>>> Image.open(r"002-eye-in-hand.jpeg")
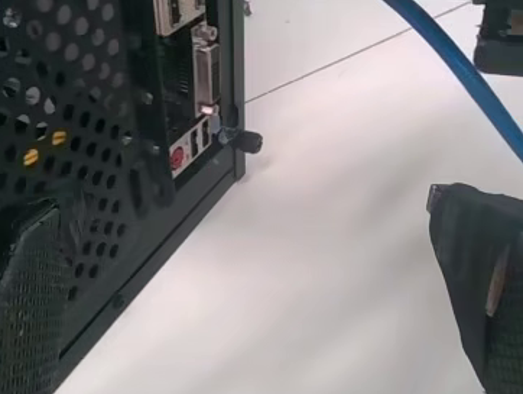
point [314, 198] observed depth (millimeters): 263
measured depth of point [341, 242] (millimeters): 242
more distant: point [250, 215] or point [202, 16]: point [250, 215]
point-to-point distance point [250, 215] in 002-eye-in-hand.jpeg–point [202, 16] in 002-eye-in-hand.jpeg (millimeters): 91
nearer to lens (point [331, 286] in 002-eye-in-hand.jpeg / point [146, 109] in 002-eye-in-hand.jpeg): point [146, 109] in 002-eye-in-hand.jpeg
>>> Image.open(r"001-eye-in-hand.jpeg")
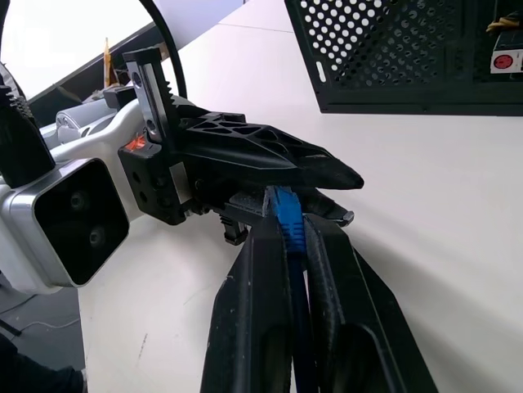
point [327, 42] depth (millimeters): 245
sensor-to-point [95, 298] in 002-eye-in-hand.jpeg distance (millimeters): 192
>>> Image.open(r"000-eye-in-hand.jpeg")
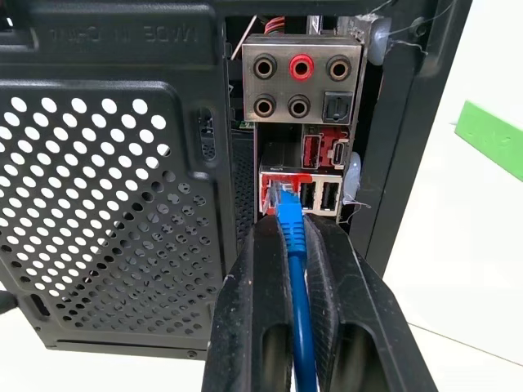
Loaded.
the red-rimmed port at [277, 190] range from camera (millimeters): 127
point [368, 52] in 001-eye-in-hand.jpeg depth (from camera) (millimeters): 236
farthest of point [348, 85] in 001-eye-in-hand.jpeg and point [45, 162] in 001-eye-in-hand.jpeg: point [348, 85] in 001-eye-in-hand.jpeg
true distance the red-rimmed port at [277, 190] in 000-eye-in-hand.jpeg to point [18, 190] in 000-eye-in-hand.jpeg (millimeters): 104
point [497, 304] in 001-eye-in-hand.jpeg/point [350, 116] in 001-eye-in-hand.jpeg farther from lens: point [350, 116] in 001-eye-in-hand.jpeg
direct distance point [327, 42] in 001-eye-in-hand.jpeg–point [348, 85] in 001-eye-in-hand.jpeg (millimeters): 40
